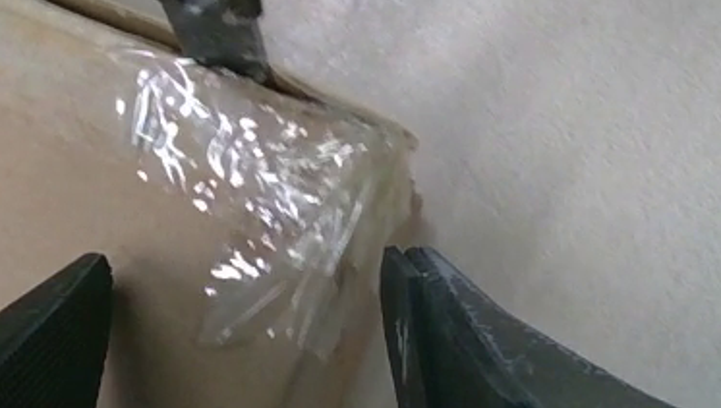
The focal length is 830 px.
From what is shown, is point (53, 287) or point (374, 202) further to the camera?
point (374, 202)

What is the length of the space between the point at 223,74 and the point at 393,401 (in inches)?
3.51

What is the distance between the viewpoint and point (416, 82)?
0.696ft

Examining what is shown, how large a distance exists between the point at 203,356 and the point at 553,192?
9.7 centimetres

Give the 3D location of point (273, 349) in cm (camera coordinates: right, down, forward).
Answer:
(-1.6, 2.5, 14.7)

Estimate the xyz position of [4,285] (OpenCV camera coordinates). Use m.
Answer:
(-0.067, 0.015, 0.153)

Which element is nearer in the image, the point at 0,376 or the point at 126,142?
the point at 0,376

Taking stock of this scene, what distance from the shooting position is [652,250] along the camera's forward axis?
0.198 meters

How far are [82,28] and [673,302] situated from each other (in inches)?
5.61

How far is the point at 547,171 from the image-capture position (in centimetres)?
20.4

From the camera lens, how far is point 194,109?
154mm

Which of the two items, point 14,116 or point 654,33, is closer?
point 14,116

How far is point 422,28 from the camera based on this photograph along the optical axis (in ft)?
0.704

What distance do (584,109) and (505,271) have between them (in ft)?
0.145

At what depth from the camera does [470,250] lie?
0.667 feet

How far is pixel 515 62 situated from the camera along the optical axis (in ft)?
0.688

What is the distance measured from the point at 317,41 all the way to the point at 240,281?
9.0 cm

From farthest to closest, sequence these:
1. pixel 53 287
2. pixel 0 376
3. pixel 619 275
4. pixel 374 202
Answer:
1. pixel 619 275
2. pixel 374 202
3. pixel 53 287
4. pixel 0 376

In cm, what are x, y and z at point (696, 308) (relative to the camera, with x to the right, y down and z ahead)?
(7.5, 2.3, 19.5)

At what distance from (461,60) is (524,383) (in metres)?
0.133

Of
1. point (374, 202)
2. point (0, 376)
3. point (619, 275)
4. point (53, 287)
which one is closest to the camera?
point (0, 376)

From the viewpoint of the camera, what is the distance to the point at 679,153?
20.1 centimetres

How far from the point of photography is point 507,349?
4.02 inches
